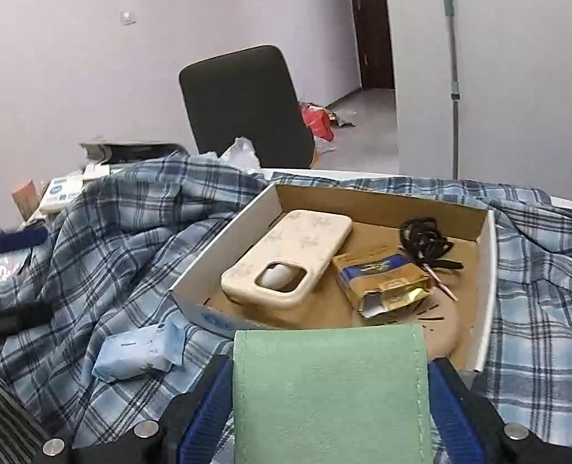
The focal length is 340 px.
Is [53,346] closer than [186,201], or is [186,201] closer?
[53,346]

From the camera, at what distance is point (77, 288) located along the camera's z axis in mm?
367

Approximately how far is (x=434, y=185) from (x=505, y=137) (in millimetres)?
979

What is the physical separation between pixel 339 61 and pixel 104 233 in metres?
3.58

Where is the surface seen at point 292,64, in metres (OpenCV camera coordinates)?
(0.022, -1.458, 2.740)

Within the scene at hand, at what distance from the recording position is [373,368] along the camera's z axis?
0.11m

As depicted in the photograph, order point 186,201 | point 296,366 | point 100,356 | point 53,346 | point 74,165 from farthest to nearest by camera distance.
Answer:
point 74,165 → point 186,201 → point 53,346 → point 100,356 → point 296,366

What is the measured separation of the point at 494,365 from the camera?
19.8 centimetres

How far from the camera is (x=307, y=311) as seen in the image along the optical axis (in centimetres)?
27.9

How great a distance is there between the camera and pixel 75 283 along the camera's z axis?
36.7 cm

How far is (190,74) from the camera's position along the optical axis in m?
0.98

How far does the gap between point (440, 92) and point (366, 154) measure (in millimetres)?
1224

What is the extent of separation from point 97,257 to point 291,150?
3.028 ft

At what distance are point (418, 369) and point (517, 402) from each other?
5.52 inches

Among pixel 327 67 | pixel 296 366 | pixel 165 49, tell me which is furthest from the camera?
pixel 327 67

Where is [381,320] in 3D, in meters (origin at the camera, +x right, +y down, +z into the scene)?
(0.069, 0.064, 0.235)

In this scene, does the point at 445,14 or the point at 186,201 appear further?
the point at 445,14

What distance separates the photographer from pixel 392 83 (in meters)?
3.66

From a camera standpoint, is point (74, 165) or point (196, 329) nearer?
point (196, 329)

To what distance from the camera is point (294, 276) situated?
0.29m

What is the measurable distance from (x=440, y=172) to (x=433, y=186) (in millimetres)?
1047

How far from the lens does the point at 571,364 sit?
0.17 m

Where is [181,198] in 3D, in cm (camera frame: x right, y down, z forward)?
(-12.7, -4.2, 40.3)
